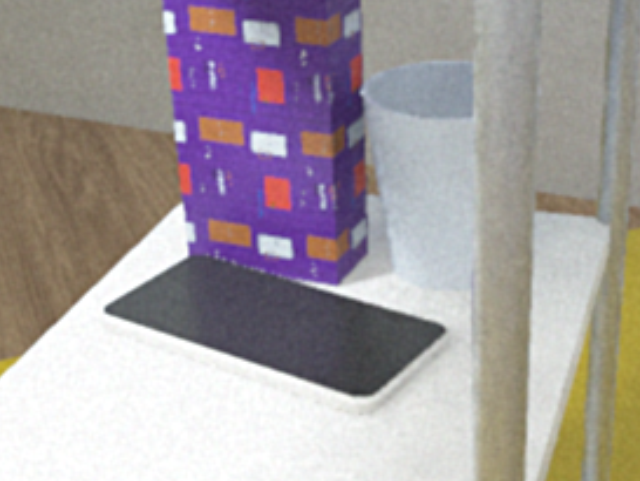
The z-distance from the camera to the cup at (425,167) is 59.2 centimetres.
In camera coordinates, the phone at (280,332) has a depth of 58.4 centimetres.
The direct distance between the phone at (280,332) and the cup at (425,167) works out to 10.1 centimetres.
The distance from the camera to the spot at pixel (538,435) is 51.5 centimetres.
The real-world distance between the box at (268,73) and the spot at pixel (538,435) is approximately 21.2 centimetres.
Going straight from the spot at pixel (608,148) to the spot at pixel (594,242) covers 5.1 centimetres.
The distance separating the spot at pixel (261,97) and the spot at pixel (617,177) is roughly 20.1 centimetres.
